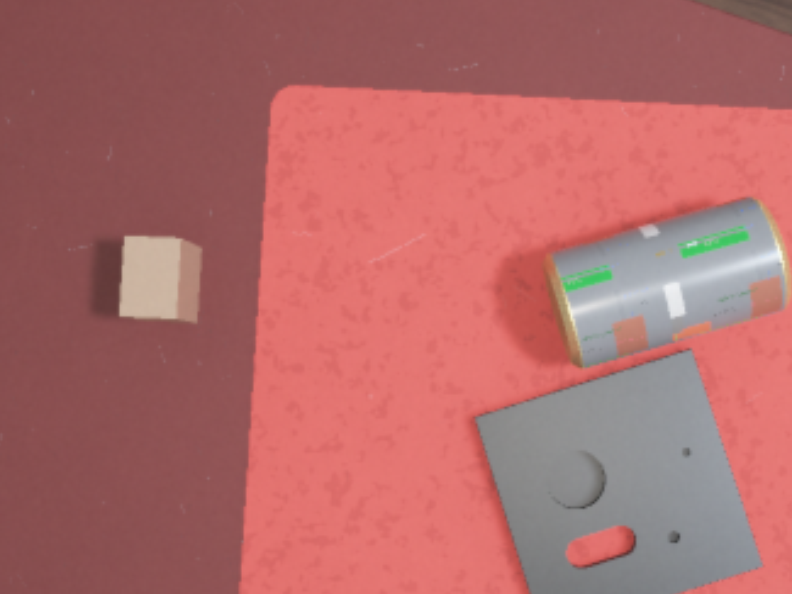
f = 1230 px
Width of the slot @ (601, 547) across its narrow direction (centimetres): 1.7
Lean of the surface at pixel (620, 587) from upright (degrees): 90
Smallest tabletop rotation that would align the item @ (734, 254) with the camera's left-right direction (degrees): 16
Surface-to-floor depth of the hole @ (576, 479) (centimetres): 0.9
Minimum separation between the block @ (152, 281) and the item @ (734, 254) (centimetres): 19.5
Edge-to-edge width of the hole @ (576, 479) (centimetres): 3.3
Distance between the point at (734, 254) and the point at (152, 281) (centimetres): 30.9
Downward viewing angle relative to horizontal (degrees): 84
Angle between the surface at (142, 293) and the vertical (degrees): 90
